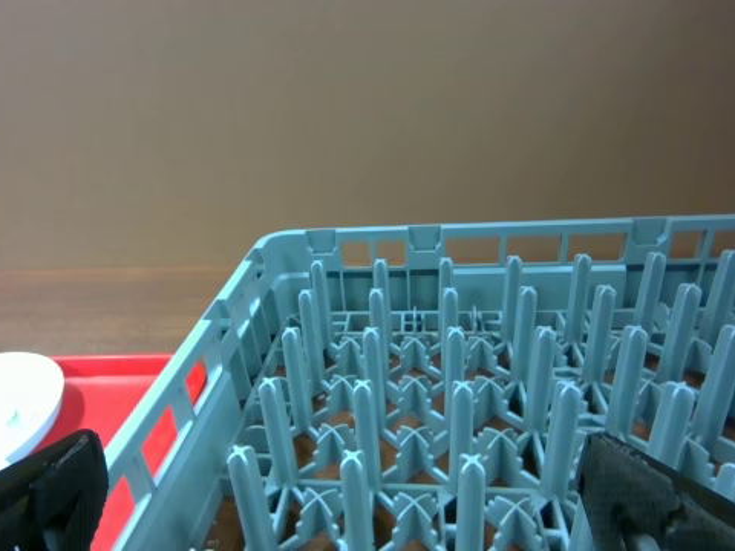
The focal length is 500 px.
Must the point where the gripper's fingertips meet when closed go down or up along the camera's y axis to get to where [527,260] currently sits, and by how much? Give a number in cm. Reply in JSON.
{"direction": "up", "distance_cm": 4.9}

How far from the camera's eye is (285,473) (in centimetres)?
30.4

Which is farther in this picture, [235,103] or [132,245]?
[132,245]

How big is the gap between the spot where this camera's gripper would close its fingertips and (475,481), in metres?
0.147

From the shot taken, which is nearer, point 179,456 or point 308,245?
point 179,456

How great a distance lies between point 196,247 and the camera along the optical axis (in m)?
0.662

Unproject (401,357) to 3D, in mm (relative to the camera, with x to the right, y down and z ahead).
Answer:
(28, 68, 413)

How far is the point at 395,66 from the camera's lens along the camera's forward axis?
1.830ft

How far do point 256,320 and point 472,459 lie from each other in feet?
0.823

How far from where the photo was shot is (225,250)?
0.661 meters

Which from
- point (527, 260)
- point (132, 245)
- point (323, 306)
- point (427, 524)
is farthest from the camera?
point (132, 245)

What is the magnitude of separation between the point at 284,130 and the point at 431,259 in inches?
10.12

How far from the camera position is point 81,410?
40.2cm

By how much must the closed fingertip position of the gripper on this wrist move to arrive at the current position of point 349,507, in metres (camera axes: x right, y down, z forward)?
(-0.004, 0.076, 0.142)

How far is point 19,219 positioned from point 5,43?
0.226 meters

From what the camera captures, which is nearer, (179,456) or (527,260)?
(179,456)

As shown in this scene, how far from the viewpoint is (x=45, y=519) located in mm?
74

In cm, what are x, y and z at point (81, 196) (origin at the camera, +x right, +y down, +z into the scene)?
(-38.1, -10.5, 64.0)

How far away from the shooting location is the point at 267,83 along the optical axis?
0.572 meters

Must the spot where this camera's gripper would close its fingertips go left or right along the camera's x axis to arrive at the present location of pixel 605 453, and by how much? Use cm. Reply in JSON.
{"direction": "right", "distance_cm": 4.7}

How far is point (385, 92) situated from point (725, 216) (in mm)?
354

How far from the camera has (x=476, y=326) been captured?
1.544 ft

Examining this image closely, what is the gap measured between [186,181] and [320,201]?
175mm

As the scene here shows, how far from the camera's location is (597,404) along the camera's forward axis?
36.7cm

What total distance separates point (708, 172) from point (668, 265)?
0.689ft

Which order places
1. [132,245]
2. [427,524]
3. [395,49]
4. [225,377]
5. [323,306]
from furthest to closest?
[132,245]
[395,49]
[323,306]
[225,377]
[427,524]

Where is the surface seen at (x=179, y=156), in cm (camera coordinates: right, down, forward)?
(-23.7, -15.0, 61.2)
